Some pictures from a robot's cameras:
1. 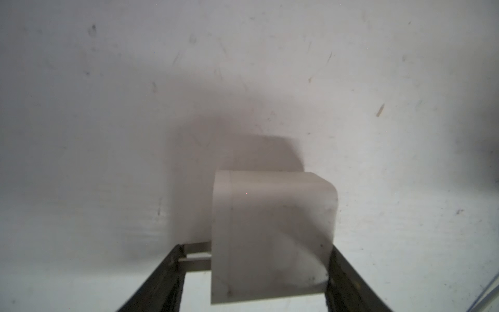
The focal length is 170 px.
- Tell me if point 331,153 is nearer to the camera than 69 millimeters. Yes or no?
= no
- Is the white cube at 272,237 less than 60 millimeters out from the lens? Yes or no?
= no
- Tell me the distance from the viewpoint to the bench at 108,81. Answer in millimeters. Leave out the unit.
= 82
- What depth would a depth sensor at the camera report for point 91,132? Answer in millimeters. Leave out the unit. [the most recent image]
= 84
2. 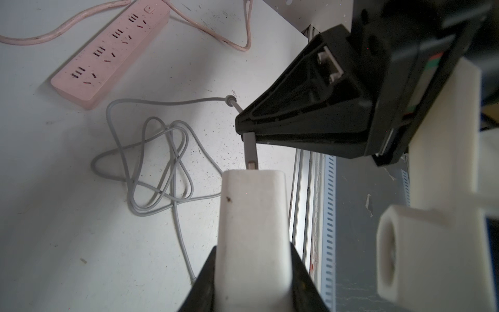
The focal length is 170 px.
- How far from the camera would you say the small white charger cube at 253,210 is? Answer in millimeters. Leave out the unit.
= 75
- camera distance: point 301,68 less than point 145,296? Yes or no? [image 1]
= no
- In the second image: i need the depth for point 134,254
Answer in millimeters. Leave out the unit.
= 226
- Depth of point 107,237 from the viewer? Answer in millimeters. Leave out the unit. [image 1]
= 95
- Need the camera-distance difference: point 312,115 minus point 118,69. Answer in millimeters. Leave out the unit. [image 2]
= -161
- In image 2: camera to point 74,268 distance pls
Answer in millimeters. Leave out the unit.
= 198
